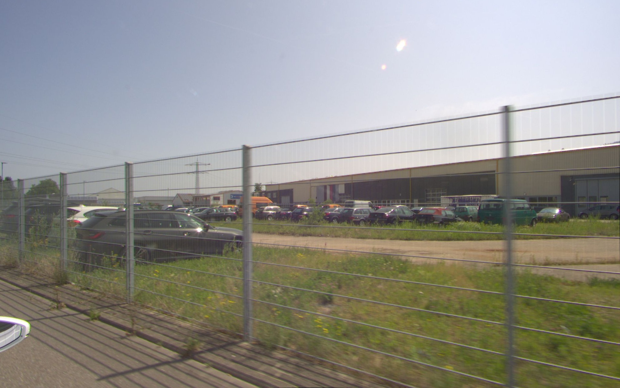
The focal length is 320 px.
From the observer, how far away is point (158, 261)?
8.13 m

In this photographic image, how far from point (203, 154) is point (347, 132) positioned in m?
2.03

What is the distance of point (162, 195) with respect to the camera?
4406mm

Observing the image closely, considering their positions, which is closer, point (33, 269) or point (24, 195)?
point (33, 269)

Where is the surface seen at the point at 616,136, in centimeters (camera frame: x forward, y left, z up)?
(184, -178, 35)

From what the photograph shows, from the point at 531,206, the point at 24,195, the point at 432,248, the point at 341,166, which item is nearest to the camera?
the point at 531,206

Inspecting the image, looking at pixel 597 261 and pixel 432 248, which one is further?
pixel 432 248

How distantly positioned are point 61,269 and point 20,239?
2.65 m

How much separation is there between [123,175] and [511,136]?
16.7 feet

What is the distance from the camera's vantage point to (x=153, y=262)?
7.95m

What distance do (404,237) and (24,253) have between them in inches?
564

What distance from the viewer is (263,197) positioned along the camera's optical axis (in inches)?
132

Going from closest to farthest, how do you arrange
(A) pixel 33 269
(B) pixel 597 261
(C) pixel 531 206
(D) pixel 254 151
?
(C) pixel 531 206
(D) pixel 254 151
(A) pixel 33 269
(B) pixel 597 261

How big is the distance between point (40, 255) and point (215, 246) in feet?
12.7

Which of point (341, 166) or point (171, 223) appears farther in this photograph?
point (171, 223)

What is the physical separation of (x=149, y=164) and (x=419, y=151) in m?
3.68

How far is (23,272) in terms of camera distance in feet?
22.6

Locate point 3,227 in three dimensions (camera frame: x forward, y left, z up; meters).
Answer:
(8.52, 8.26, -0.72)

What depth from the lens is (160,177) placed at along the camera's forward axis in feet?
14.5

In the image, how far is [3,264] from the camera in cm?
795

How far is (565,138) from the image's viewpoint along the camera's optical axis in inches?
78.3

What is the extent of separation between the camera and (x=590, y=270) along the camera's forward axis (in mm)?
8534

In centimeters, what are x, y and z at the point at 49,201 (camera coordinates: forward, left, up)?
(664, 547, -3)
